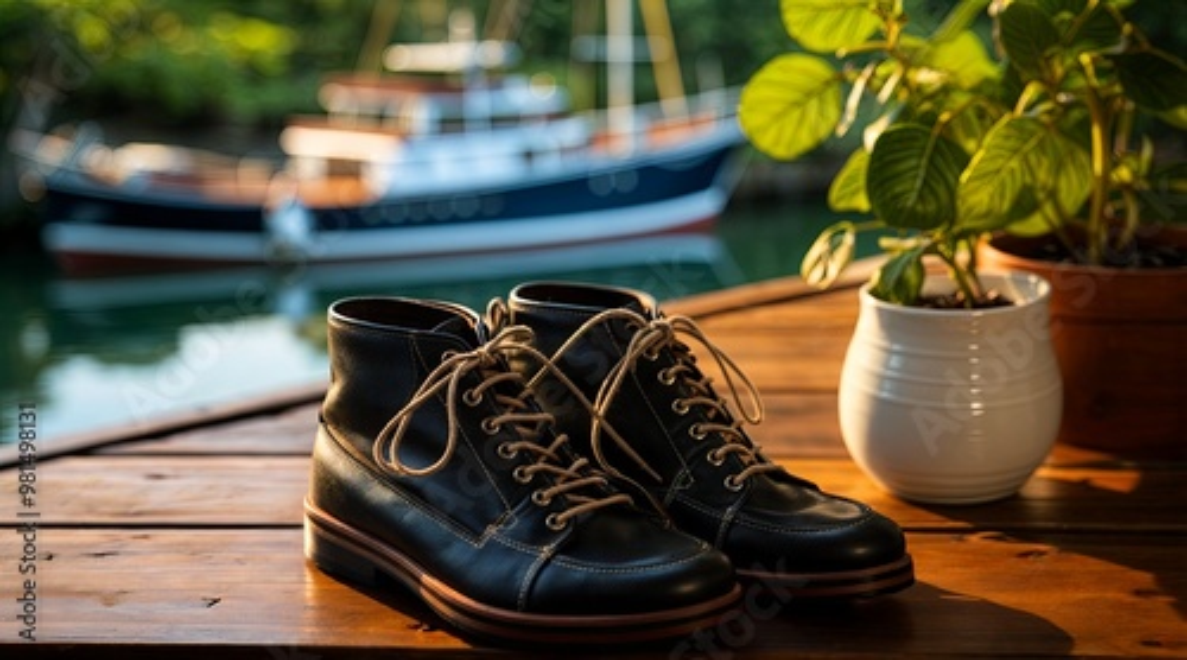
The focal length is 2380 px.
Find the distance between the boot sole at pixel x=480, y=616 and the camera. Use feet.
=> 4.3
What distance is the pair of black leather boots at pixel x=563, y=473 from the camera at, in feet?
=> 4.4
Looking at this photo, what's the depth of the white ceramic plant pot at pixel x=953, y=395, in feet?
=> 5.0
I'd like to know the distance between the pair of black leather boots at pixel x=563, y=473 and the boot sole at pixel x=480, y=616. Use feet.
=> 0.3
